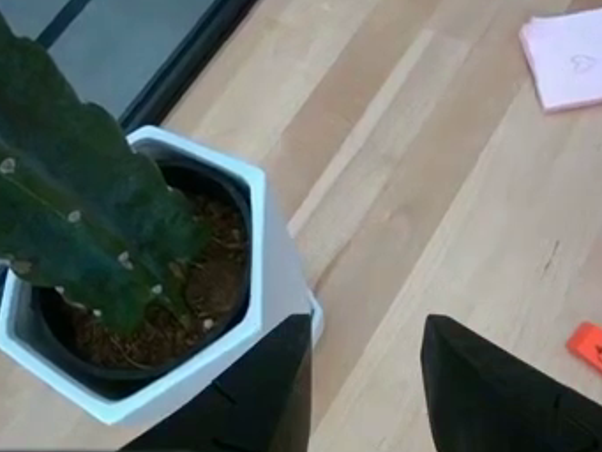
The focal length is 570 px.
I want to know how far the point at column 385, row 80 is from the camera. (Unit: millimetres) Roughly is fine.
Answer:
453
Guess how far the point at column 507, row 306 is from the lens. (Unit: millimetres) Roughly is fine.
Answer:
359
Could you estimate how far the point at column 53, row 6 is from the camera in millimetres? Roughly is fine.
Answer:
1740
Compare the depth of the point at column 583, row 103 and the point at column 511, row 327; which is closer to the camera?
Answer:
point at column 511, row 327
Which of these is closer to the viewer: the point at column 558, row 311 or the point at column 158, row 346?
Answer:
point at column 158, row 346
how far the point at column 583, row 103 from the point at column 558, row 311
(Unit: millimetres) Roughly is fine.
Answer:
158
